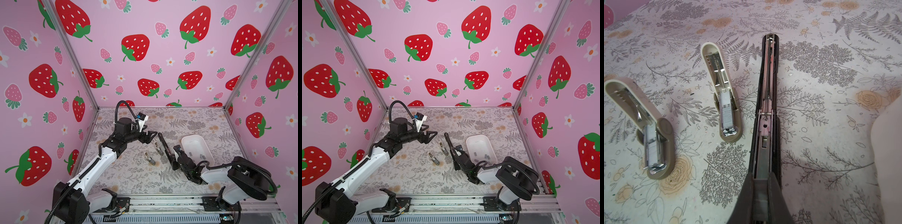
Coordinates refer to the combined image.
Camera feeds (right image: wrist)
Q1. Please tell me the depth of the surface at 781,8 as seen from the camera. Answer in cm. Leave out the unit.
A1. 29.7

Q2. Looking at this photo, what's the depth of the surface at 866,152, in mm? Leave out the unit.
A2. 124

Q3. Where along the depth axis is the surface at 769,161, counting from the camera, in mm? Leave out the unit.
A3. 112

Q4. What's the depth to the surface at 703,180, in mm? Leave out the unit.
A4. 143

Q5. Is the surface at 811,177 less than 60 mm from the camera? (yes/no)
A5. No.

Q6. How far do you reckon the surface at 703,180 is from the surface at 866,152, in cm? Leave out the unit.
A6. 17.6

